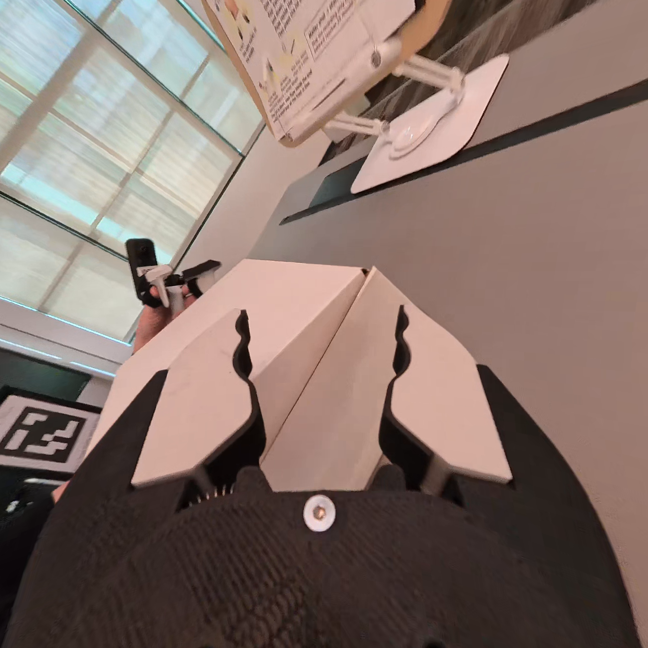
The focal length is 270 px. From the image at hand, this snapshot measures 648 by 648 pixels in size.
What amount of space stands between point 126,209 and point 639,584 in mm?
3247

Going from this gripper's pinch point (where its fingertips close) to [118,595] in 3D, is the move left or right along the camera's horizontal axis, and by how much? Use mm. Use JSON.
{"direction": "left", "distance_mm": 30}

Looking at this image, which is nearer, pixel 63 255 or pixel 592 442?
pixel 592 442

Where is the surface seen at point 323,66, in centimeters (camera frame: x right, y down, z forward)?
(0.0, -29.7, 31.5)

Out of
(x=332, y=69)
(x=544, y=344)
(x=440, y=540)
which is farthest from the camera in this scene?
(x=332, y=69)

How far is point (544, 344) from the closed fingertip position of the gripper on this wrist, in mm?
149

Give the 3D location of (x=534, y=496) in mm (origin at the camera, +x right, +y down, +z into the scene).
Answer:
(43, 35, 56)

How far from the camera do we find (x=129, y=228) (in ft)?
8.186

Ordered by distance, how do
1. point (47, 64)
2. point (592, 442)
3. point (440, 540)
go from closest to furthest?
1. point (440, 540)
2. point (592, 442)
3. point (47, 64)

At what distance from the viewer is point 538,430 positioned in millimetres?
68

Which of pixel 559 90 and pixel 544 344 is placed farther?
pixel 559 90

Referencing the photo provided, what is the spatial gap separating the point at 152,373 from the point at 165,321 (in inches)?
10.15

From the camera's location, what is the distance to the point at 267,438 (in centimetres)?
16.6

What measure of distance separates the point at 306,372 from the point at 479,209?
0.773 ft

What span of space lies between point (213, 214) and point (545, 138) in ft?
9.977

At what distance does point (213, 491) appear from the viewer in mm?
66

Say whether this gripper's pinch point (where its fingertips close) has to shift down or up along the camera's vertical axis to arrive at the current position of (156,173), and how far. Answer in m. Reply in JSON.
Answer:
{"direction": "up", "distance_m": 1.399}

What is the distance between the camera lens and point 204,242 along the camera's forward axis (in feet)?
9.166

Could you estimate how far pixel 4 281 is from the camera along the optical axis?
2135 mm

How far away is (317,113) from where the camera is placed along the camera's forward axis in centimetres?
34.7

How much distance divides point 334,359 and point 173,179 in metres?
3.176

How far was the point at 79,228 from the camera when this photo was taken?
2320 mm

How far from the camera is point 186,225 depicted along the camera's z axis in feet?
8.943

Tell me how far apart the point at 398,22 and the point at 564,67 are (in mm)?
179

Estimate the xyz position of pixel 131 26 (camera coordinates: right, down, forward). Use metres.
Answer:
(-1.642, -2.542, 2.323)

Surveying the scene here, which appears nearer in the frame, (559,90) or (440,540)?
(440,540)

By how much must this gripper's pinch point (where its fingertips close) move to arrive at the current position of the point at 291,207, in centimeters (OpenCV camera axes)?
(-9.1, -31.9, 61.4)
